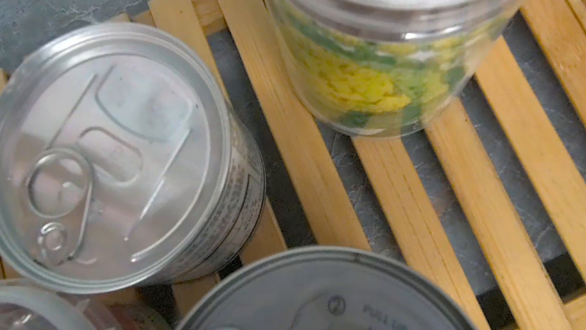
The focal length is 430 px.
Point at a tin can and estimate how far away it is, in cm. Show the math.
Pixel: (117, 156)
Edge pixels: (97, 25), (133, 285)
Span in pixels = √((133 − 97)² + (285 − 25)²) = 262 px
Actual span ≈ 7.4 cm
Distance = focal length × actual span ÷ span in pixels = 430 × 7.4 ÷ 262 = 12.1 cm
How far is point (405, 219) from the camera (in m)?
0.179
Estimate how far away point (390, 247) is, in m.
0.185
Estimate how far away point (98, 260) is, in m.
0.120
